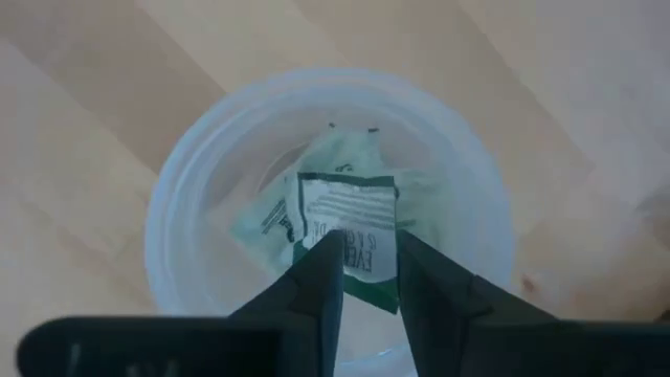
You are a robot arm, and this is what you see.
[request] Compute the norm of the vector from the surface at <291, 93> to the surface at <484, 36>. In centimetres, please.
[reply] About 8.2 centimetres, straight-line.
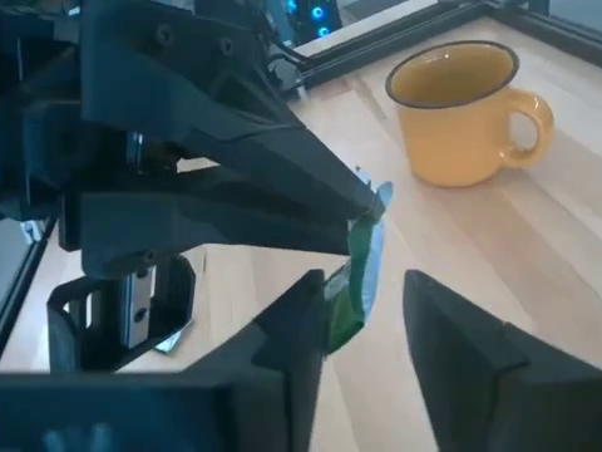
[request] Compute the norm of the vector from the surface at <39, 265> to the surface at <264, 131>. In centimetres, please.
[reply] About 54.1 centimetres, straight-line.
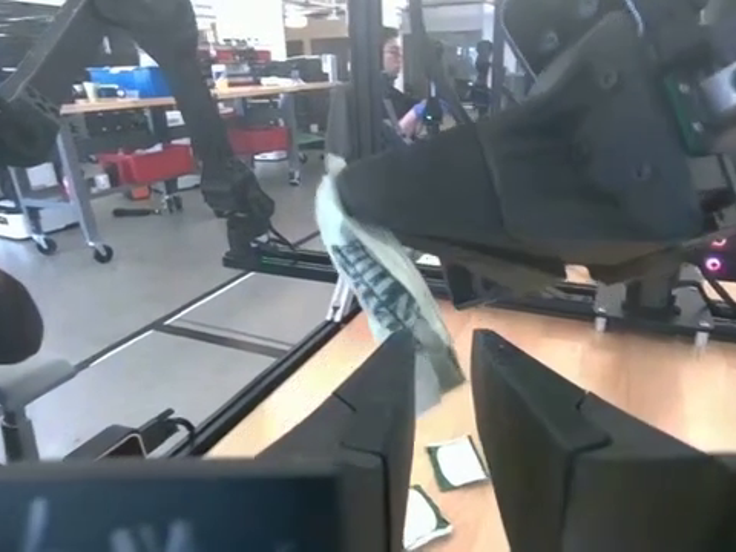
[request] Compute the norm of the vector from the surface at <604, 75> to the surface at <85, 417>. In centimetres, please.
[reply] About 196.3 centimetres, straight-line.
